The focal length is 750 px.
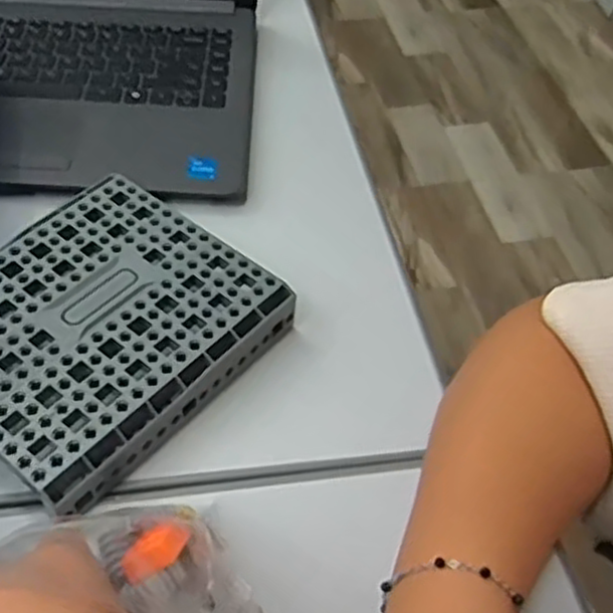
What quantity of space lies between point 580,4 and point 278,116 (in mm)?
1509

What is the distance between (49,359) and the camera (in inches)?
14.40

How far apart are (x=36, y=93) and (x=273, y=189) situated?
0.19 m

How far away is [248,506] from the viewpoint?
35.7cm

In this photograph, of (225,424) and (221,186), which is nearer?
(225,424)

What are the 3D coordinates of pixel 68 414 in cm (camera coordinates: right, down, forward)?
(-11.2, 5.1, 34.6)

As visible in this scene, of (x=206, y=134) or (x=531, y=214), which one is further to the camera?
(x=531, y=214)

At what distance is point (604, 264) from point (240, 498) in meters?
1.15

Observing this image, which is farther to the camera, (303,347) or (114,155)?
(114,155)

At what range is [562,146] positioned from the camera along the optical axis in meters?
1.50

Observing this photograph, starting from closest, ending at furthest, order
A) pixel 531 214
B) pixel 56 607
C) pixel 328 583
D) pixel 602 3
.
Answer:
pixel 56 607
pixel 328 583
pixel 531 214
pixel 602 3

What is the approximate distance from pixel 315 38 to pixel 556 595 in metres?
0.45

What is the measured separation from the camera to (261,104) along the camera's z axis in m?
0.55

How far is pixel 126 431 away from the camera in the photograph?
0.35 m

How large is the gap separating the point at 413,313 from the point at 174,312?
0.14 m

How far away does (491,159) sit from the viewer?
1.48 m

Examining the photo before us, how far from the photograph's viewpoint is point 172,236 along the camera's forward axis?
0.43m

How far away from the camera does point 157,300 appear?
1.300ft

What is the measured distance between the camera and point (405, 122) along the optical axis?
60.58 inches

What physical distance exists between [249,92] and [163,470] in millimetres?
304

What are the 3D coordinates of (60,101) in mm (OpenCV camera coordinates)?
(-172, -143, 521)

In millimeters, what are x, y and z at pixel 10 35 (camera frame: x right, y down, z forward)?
(-225, -206, 565)

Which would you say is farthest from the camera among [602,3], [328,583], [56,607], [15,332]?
[602,3]
